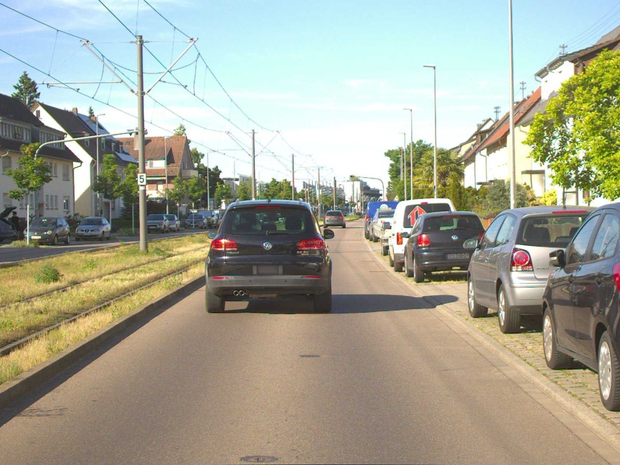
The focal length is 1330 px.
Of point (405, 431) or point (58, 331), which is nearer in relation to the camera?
point (405, 431)

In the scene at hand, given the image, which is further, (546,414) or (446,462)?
(546,414)

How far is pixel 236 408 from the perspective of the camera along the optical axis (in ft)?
33.1

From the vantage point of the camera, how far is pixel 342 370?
40.5 feet

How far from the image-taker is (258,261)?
59.8ft

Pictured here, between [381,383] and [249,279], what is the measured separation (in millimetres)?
7008

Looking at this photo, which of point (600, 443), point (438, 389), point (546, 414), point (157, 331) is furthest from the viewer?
point (157, 331)

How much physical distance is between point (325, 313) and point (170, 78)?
25.9m

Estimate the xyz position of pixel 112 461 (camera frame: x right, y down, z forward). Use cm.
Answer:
(-119, 137, 802)

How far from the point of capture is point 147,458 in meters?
8.19

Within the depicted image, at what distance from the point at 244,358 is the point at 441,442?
504 cm

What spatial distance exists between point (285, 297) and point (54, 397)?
834 cm

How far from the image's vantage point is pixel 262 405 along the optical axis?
1033 cm

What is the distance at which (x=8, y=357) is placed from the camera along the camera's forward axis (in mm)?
12671

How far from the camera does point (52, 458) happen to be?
318 inches

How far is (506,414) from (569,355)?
7.38ft

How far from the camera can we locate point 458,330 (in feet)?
53.7

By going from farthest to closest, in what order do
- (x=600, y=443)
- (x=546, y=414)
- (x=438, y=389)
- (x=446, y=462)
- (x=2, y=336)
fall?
(x=2, y=336), (x=438, y=389), (x=546, y=414), (x=600, y=443), (x=446, y=462)

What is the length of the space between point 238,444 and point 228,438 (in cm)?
31

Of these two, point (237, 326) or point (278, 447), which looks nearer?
point (278, 447)

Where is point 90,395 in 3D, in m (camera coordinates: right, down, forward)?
(-1.79, 1.32, 10.82)

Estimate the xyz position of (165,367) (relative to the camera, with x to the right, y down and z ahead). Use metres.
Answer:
(-1.36, 1.27, 12.57)

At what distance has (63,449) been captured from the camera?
840 cm
